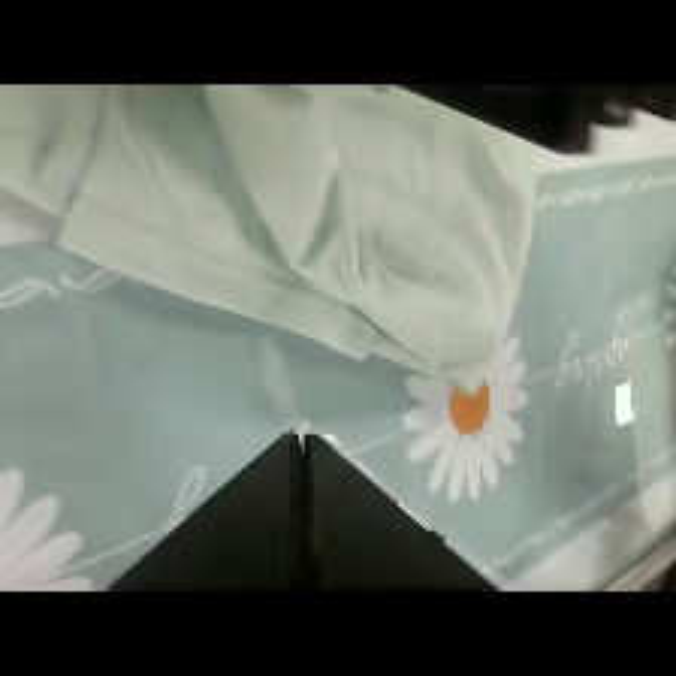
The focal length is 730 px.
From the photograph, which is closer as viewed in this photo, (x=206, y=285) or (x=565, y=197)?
(x=206, y=285)

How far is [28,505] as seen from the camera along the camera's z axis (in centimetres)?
29.0

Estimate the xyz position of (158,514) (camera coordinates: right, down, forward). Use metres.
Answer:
(-0.070, 0.074, 0.325)

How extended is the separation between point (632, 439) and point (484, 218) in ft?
0.812

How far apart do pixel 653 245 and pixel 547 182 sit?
151 mm

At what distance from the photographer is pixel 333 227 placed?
0.380 metres

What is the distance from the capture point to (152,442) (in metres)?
0.322

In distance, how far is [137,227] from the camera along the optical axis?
0.312 meters

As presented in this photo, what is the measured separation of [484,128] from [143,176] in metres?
0.235

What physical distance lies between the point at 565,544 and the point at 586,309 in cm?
17.4

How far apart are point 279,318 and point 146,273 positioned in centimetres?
7.4

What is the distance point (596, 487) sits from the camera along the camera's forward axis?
550 mm

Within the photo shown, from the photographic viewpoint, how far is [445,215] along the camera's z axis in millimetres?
433

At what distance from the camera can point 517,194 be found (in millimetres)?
475

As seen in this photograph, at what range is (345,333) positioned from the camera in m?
0.389

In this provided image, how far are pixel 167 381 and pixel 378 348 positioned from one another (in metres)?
0.130

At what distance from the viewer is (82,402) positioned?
0.989ft

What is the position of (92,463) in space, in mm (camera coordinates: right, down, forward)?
(-94, 48, 305)

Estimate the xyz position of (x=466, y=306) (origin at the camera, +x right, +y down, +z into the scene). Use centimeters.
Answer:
(9.3, -2.7, 44.7)

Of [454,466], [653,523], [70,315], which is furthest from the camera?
[653,523]

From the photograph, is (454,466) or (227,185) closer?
(227,185)

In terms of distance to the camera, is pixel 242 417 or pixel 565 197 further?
pixel 565 197

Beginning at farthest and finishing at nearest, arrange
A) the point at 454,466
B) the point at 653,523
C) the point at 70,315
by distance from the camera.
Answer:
the point at 653,523, the point at 454,466, the point at 70,315
